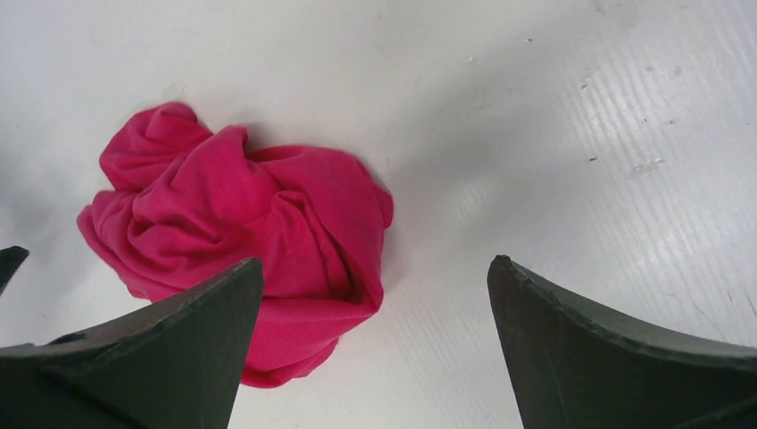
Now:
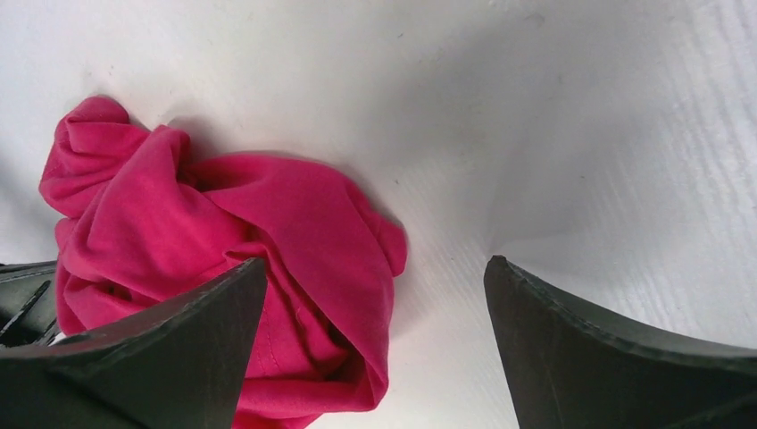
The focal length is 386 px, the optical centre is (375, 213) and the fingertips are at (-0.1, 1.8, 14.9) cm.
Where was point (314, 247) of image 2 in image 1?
[336, 195]
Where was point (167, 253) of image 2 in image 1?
[224, 202]
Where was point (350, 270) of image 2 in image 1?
[359, 212]
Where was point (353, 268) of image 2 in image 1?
[360, 211]
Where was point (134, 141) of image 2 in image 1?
[199, 136]
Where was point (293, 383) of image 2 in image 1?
[313, 301]
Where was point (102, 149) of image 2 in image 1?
[168, 139]
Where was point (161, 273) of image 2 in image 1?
[217, 216]
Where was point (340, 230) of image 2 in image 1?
[352, 188]
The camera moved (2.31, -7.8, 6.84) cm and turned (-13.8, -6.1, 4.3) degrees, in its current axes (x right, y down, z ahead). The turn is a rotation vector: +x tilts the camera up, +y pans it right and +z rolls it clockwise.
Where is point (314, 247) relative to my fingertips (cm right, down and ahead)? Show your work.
Match in image 1: (336, 195)
Lens distortion: small
Corrected for the turn = (336, 195) rotated by (13.8, 6.1, -4.3) degrees = (372, 101)
Parallax in y = 101 - 247 = -146 px
Pixels from centre = 101 - 213 = -112 px
Depth = (focal length × move down - pixels from centre × move ahead) / parallax = (386 × (-7.8) - (-112) × 6.84) / (-146) = (-3010.8 - (-766.08)) / (-146) = -2244.72 / (-146) = 15.4 cm
Right of the camera = (x - centre x) × depth / focal length = (314 - 375) × 15.4 / 386 = -2.4 cm
Down from the camera = (y - centre y) × depth / focal length = (247 - 213) × 15.4 / 386 = 1.4 cm
From the fingertips = (right, down, depth) - fingertips = (-2.4, 1.4, 15.4) - (-0.1, 1.8, 14.9) = (-2.3, -0.4, 0.5) cm
Between the fingers? maybe
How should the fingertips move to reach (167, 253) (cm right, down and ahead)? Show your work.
Match in image 1: (224, 202)
Lens distortion: small
Corrected for the turn = (224, 202) rotated by (13.8, 6.1, -4.3) degrees = (262, 119)
Parallax in y = 119 - 253 = -134 px
Pixels from centre = 119 - 213 = -94 px
Depth = (focal length × move down - pixels from centre × move ahead) / parallax = (386 × (-7.8) - (-94) × 6.84) / (-134) = (-3010.8 - (-642.96)) / (-134) = -2367.84 / (-134) = 17.7 cm
Right of the camera = (x - centre x) × depth / focal length = (167 - 375) × 17.7 / 386 = -9.5 cm
Down from the camera = (y - centre y) × depth / focal length = (253 - 213) × 17.7 / 386 = 1.8 cm
From the fingertips = (right, down, depth) - fingertips = (-9.5, 1.8, 17.7) - (-0.1, 1.8, 14.9) = (-9.4, 0.0, 2.8) cm
Between the fingers? no
